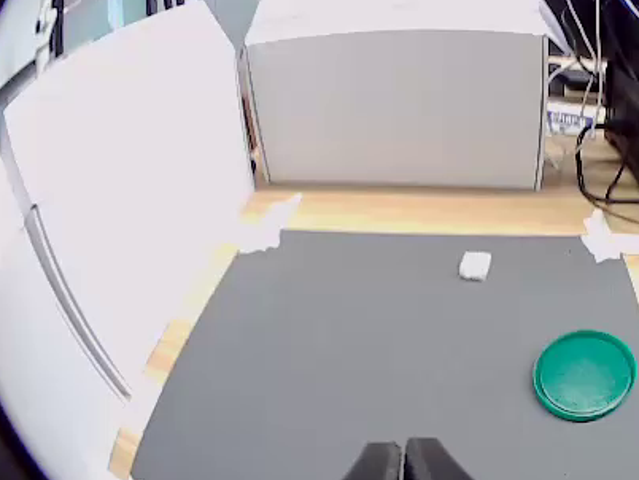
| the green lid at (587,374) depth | 26.0cm |
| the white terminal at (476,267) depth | 38.0cm |
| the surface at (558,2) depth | 45.2cm |
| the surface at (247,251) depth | 46.9cm |
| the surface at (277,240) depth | 47.6cm |
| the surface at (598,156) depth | 51.6cm |
